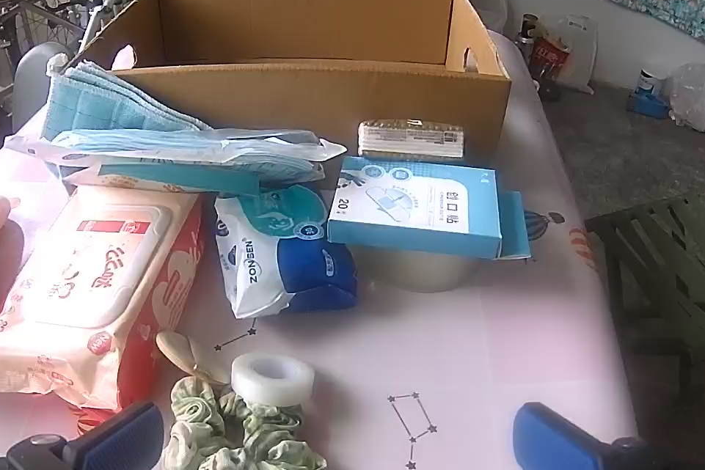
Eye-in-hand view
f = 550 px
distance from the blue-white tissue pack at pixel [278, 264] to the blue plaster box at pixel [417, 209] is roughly 0.097 m
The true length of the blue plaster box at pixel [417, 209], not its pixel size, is 0.135 m.
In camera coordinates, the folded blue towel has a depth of 0.401 m.
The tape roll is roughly 0.049 m across.
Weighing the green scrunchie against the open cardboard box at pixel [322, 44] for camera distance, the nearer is the green scrunchie.
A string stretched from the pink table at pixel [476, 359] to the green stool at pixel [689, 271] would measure 0.560 m.
